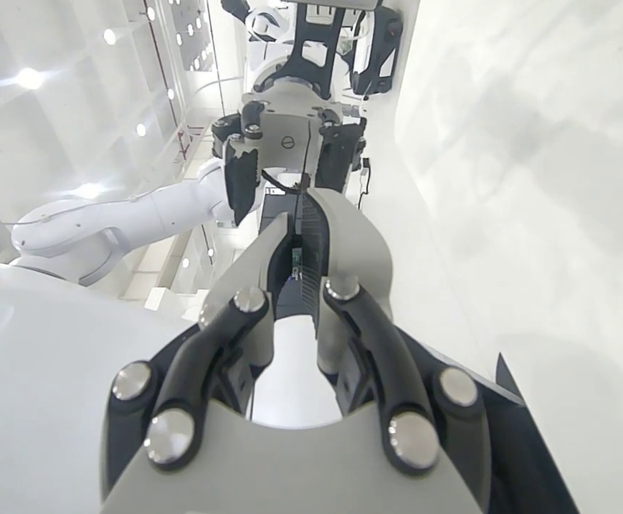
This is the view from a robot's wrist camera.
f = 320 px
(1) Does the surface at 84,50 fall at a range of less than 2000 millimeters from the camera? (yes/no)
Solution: no
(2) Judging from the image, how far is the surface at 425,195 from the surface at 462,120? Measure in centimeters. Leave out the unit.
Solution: 12
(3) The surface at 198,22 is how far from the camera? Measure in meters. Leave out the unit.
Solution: 5.74
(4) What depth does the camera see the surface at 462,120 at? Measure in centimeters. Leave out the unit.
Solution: 33
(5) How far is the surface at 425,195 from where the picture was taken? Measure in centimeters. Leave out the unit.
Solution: 43
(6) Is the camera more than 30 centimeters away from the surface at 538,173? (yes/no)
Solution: no
